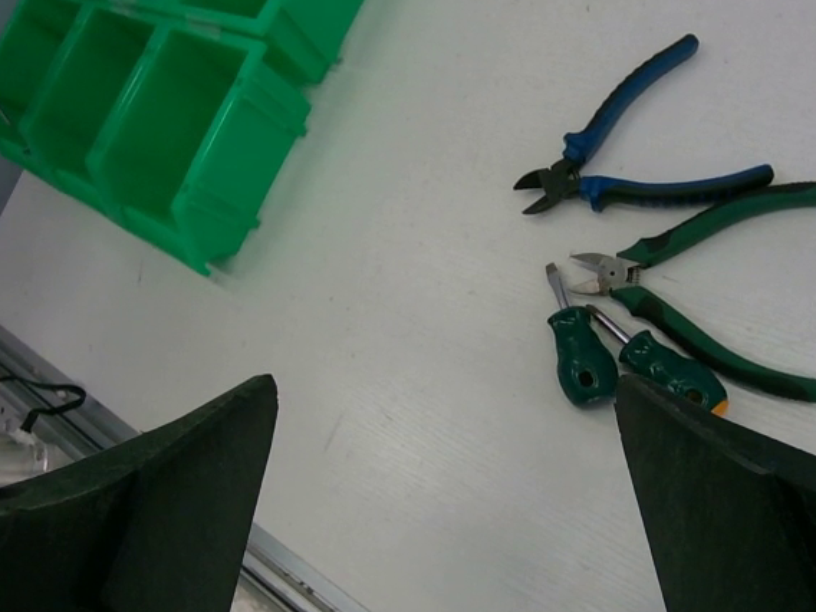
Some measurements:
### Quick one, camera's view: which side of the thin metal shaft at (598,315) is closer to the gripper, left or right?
left

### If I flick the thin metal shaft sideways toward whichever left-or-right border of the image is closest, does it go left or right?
right

